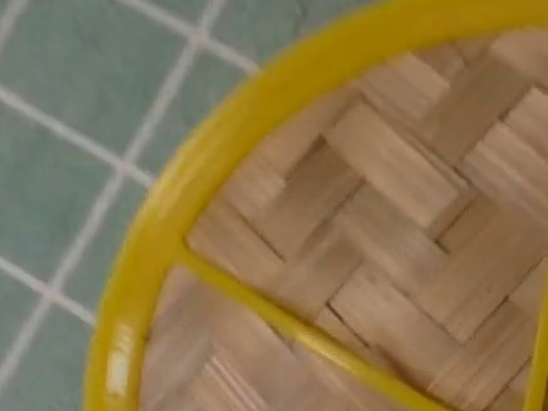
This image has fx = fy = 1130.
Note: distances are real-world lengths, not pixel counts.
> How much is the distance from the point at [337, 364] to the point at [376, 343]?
approximately 1 centimeter
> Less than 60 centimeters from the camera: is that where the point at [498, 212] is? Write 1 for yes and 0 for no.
1
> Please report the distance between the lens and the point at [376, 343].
approximately 27 centimeters
